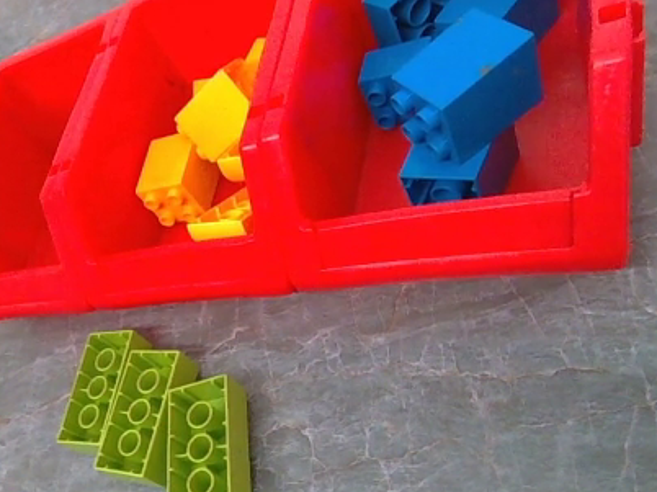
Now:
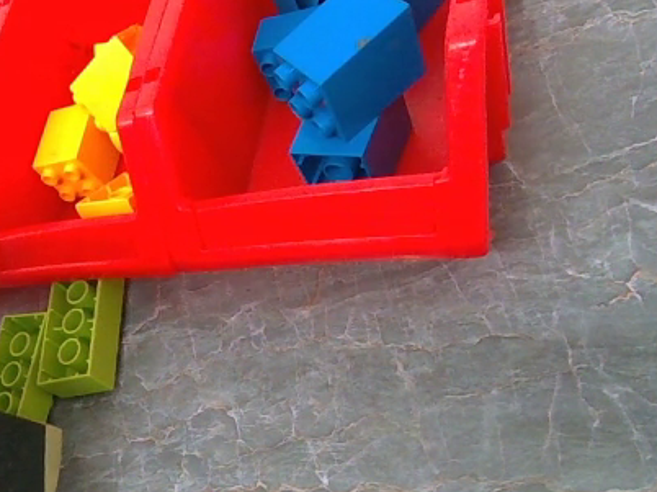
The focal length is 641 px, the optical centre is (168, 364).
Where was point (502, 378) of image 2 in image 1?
[578, 409]
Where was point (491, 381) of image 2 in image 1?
[566, 412]
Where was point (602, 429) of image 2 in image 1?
out of view
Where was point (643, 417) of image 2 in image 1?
out of view
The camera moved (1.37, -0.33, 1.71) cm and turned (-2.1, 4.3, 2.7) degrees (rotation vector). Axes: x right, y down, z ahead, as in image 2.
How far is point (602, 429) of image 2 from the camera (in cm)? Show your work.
Match in image 1: out of view, so can't triangulate
Estimated depth ~ 19.5 cm
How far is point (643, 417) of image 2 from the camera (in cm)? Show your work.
Match in image 1: out of view, so can't triangulate
Estimated depth ~ 19.0 cm
